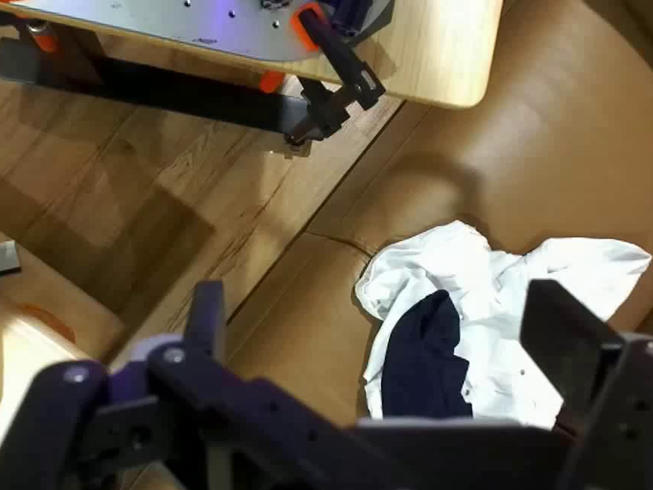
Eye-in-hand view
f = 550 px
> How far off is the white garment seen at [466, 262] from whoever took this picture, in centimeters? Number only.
83.2
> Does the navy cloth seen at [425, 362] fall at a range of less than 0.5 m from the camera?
no
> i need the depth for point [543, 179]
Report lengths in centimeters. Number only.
89.7
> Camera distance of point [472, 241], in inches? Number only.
32.7
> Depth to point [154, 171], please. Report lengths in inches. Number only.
49.8
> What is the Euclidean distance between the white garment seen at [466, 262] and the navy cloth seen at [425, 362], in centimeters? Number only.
16.6
